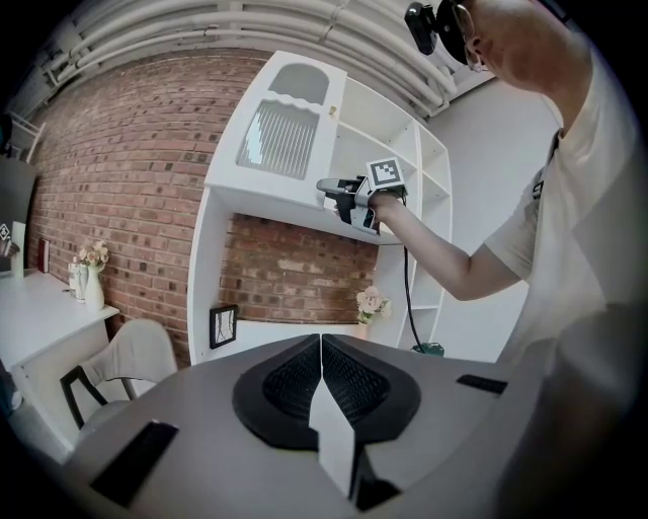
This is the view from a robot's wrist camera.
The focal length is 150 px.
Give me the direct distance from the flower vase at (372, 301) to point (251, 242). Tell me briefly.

About 55.0 centimeters.

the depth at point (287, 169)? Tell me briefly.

Estimated at 35.4 centimeters.

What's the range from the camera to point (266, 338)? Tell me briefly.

That's 58.5 centimeters.

